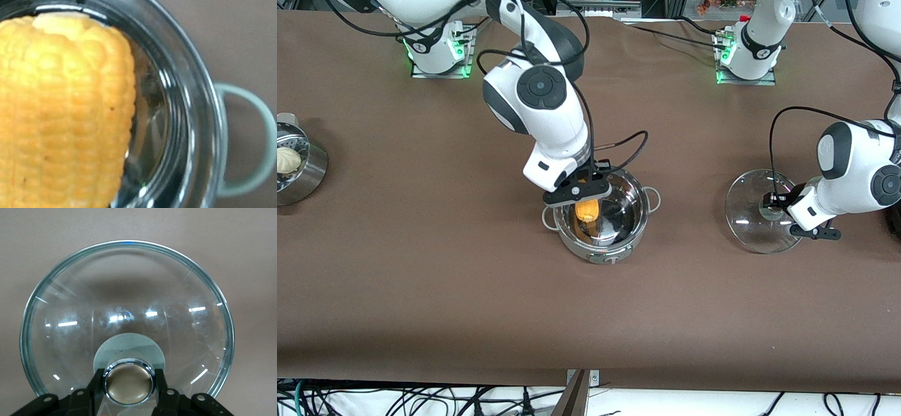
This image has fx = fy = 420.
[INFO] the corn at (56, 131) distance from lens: 11.6 cm
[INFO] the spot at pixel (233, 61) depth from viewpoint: 39.1 cm
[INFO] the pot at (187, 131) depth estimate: 28.0 cm
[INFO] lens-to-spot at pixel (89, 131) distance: 11.8 cm
